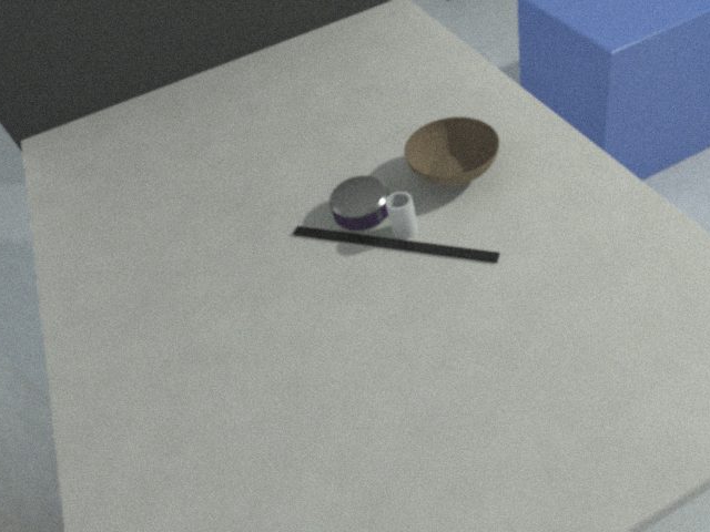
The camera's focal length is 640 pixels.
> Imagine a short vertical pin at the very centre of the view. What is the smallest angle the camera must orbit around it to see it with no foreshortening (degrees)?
46
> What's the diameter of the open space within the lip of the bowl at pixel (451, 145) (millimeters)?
133
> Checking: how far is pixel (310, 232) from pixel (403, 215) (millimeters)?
148
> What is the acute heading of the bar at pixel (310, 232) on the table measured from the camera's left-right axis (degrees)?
22
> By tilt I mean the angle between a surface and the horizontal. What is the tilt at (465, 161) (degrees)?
0
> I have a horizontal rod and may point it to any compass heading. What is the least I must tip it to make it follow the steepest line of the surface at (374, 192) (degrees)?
0
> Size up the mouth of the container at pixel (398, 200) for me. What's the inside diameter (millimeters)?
27
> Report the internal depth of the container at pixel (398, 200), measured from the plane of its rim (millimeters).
51
